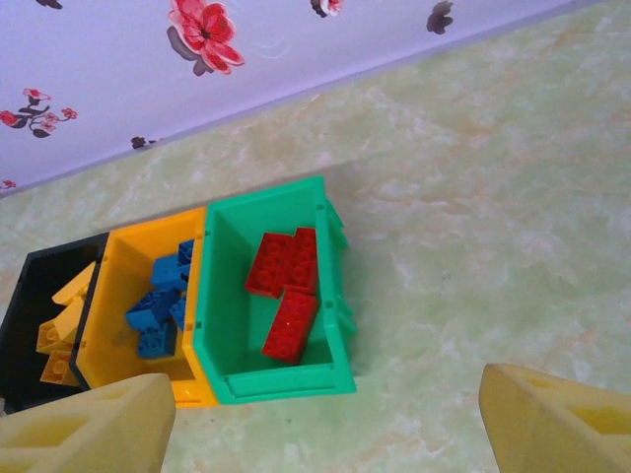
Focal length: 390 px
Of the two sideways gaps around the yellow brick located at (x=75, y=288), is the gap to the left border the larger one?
no
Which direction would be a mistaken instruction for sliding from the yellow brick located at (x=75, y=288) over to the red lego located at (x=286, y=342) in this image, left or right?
left
